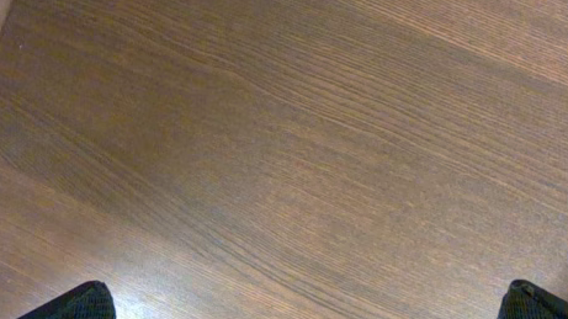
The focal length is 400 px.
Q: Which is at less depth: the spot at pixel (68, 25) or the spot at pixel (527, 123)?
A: The spot at pixel (527, 123) is in front.
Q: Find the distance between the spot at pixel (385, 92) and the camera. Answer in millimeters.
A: Depth: 360 millimetres.
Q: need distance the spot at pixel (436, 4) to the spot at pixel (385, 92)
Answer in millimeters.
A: 92 millimetres
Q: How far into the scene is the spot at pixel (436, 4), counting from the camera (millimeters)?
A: It's 352 millimetres away.
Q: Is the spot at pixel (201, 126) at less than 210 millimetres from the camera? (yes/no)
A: No
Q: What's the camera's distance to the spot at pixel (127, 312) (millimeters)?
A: Estimated at 409 millimetres.
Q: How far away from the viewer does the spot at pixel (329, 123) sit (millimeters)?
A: Close to 370 millimetres.
